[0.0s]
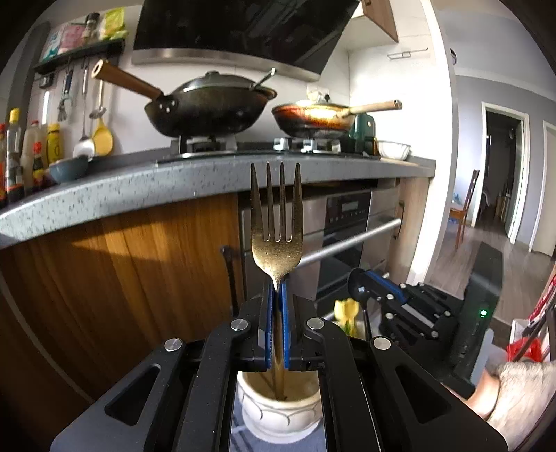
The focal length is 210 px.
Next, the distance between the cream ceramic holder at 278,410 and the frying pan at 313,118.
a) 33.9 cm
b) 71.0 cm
b
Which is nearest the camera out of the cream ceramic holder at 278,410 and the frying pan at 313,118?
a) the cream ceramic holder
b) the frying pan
a
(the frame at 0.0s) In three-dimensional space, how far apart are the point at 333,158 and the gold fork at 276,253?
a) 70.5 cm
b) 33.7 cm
b
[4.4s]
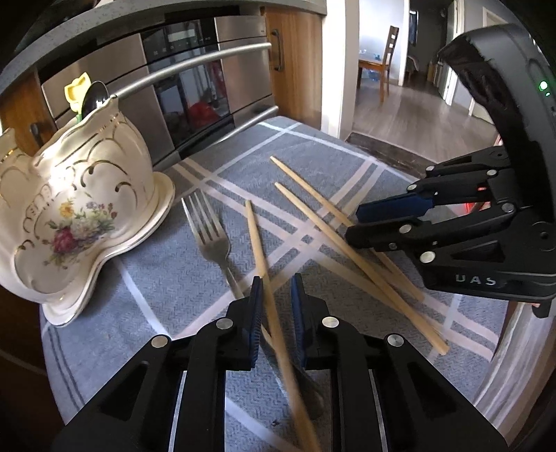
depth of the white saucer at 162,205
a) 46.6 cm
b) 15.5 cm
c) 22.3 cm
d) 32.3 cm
b
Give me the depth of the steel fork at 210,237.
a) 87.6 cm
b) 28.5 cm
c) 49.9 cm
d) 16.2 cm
d
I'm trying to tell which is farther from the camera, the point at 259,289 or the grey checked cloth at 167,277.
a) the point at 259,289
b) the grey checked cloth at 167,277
b
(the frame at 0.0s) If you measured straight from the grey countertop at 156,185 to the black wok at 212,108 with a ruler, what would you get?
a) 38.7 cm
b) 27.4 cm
b
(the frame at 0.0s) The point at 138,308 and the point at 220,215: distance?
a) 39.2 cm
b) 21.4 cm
b
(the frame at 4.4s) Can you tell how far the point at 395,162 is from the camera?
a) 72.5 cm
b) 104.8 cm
b
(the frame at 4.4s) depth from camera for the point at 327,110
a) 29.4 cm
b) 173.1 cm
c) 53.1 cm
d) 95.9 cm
d
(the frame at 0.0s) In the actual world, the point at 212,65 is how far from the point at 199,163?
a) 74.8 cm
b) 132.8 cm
a
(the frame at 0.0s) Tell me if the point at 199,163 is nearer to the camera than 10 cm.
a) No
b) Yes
a
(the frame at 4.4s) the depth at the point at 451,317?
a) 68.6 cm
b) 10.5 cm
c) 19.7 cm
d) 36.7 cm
b
